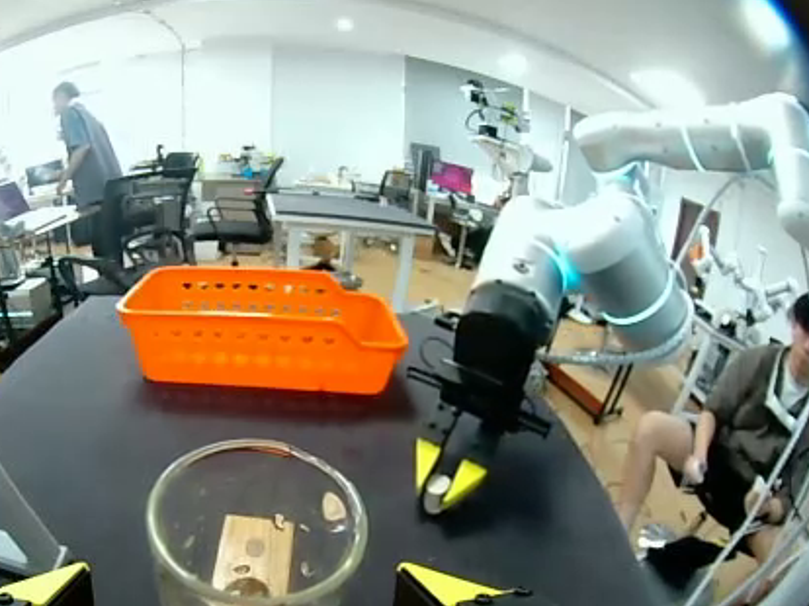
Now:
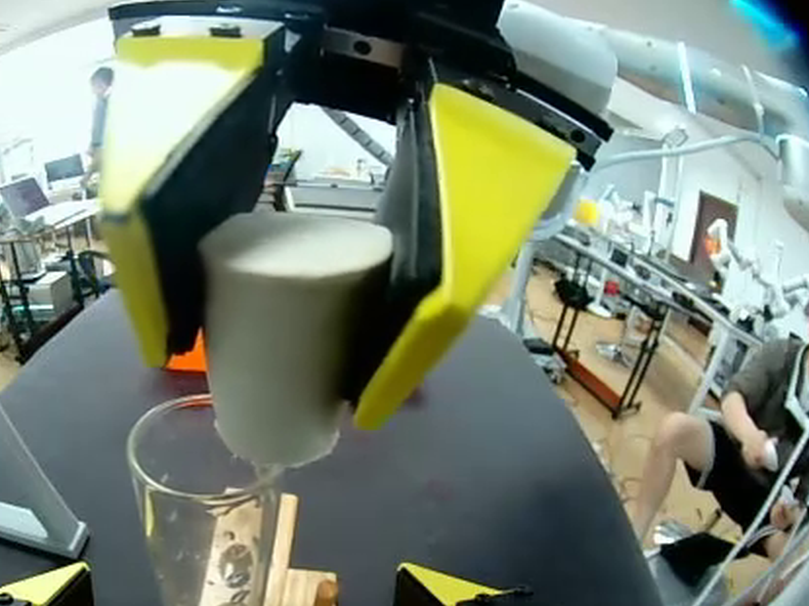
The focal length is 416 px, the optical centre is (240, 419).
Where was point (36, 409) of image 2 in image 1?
[14, 421]
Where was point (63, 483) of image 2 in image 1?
[42, 502]
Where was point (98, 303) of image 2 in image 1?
[77, 311]
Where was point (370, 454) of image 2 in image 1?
[362, 469]
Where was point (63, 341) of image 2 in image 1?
[42, 350]
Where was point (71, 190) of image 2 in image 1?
[51, 196]
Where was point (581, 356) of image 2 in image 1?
[562, 363]
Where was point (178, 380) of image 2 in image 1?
[160, 393]
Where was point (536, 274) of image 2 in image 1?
hidden
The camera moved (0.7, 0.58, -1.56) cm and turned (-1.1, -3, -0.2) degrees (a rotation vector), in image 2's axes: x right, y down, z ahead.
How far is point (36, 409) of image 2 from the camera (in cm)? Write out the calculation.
Match in image 1: (14, 421)
Lens distortion: too large to triangulate
Depth ~ 41.2 cm
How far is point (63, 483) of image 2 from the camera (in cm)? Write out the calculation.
Match in image 1: (42, 502)
Lens distortion: too large to triangulate
Depth ~ 32.9 cm
